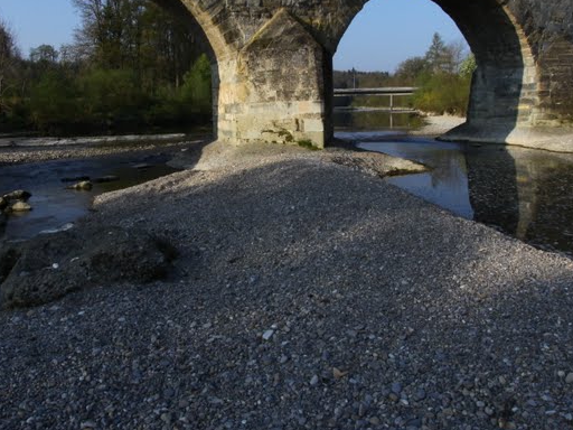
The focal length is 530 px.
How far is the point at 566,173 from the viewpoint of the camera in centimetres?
1037

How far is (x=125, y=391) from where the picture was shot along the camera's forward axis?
2593 mm

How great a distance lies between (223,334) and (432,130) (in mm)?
20904

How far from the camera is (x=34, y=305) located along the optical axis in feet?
12.1

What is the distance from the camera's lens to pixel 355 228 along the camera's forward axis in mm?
5013

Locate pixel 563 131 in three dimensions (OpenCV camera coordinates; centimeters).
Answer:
(774, -240, 1506)

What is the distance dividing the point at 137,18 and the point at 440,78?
2028cm

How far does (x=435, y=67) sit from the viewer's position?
56.5 metres

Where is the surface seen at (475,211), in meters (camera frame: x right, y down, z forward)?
(2.51, -0.08, 7.27)

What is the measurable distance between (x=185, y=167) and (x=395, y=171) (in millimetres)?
4507

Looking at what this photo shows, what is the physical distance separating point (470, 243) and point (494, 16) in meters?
12.4

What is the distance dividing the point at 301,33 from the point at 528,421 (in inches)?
358

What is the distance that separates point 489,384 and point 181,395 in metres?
1.43

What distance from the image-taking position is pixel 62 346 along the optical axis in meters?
3.00

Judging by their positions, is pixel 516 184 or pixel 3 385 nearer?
pixel 3 385

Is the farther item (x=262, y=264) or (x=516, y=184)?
(x=516, y=184)

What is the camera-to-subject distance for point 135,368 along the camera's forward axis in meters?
2.77

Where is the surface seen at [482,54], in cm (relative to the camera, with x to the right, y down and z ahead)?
(614, -509, 1647)

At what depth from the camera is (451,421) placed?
2375 mm

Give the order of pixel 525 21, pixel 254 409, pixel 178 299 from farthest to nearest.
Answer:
pixel 525 21
pixel 178 299
pixel 254 409

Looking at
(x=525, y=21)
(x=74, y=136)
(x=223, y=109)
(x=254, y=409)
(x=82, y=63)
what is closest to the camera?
(x=254, y=409)

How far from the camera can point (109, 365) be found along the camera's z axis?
2800mm

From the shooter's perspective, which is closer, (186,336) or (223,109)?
(186,336)
